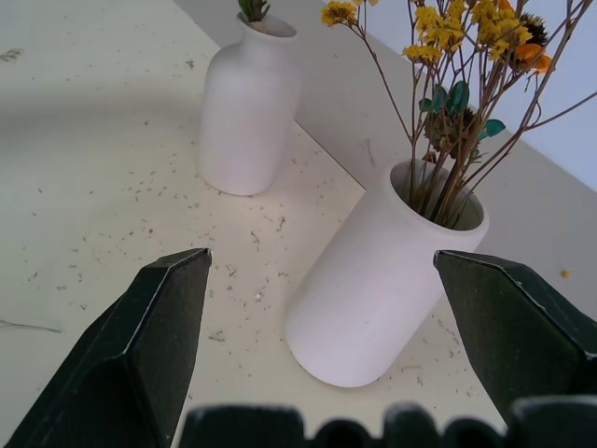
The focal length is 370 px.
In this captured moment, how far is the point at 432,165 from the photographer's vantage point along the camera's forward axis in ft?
0.641

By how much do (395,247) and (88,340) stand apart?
0.459ft

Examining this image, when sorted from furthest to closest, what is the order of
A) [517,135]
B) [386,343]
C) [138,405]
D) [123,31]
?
1. [123,31]
2. [386,343]
3. [517,135]
4. [138,405]

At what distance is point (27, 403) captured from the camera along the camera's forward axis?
0.188 metres

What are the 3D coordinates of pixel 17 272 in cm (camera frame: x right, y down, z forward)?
(-17.8, 3.2, 23.4)

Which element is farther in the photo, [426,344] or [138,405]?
[426,344]

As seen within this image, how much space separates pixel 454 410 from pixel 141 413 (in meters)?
0.258

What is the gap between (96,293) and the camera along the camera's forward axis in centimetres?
24.0

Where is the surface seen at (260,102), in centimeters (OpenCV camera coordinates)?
(-2.5, -8.9, 27.2)

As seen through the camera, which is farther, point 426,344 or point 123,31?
point 123,31

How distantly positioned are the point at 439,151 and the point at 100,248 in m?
0.234

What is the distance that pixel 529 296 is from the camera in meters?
0.069

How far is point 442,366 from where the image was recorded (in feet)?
0.912

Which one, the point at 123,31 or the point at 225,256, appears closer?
the point at 225,256

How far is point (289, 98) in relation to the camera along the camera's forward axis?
11.27 inches

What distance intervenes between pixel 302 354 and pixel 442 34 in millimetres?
191

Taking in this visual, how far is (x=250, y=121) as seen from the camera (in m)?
0.282

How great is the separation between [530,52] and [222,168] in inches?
9.12

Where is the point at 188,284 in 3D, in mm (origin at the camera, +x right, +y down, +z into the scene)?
(-24, 14, 86)

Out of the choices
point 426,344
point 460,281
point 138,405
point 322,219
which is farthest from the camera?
point 322,219

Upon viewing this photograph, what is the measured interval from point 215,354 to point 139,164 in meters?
0.191

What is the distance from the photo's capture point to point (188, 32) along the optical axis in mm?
559

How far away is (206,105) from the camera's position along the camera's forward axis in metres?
0.296
